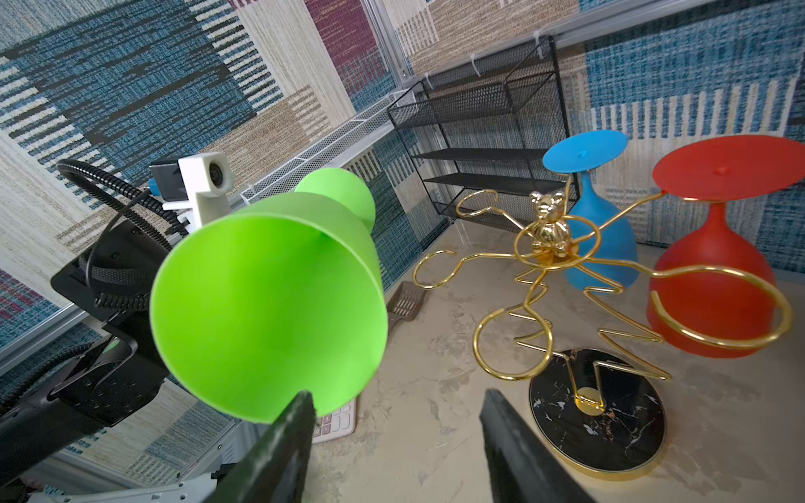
measured fingertip distance to the gold rack at column 596, row 409 (metres) ... 0.41
